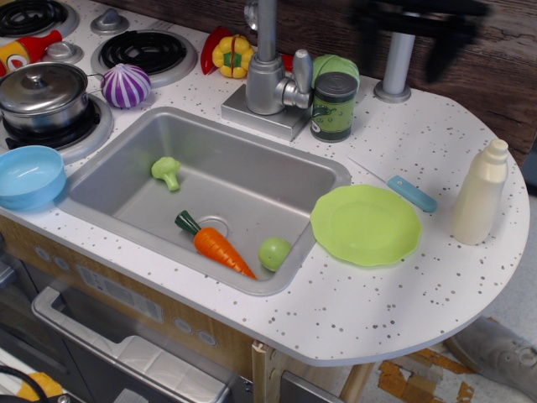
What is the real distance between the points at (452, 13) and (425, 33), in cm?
2.6
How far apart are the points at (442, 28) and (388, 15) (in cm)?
4.2
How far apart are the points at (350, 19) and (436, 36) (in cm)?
6.8
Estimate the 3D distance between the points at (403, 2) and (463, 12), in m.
0.04
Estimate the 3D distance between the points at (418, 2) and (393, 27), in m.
0.03
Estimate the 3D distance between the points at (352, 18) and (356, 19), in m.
0.003
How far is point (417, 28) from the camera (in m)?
0.39
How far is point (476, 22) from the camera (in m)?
0.38
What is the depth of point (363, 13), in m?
0.39
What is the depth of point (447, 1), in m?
0.37
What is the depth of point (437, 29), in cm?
38.6
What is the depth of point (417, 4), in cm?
36.5
